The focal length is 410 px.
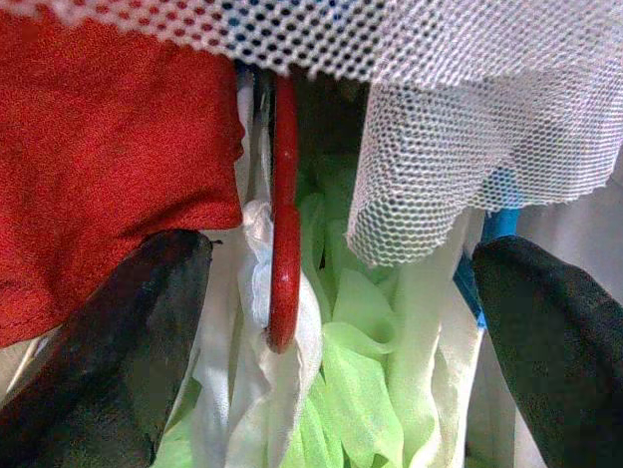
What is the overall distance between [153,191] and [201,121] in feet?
0.06

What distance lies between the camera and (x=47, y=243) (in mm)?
78

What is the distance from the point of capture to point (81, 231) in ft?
0.27

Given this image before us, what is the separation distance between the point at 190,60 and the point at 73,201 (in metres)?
0.04

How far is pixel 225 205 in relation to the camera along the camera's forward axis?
9.3cm

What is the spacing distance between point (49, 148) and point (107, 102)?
14mm

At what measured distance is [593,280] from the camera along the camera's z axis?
0.07 meters

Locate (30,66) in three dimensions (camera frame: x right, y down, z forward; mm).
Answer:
(-49, -29, 70)

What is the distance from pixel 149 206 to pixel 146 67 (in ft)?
0.09

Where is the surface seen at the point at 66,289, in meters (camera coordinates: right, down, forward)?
(-0.050, 0.011, 0.083)

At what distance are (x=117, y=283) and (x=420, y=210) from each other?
65mm

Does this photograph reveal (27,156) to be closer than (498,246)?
Yes

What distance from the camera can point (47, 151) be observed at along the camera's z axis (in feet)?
0.25

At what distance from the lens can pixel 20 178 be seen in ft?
0.24

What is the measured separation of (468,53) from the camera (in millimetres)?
83

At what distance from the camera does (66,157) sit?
0.257ft

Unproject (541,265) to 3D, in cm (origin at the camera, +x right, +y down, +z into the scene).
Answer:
(4.5, 0.6, 8.0)

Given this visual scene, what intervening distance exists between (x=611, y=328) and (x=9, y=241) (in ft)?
0.34

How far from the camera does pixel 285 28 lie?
6.8 cm

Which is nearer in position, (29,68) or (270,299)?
(29,68)
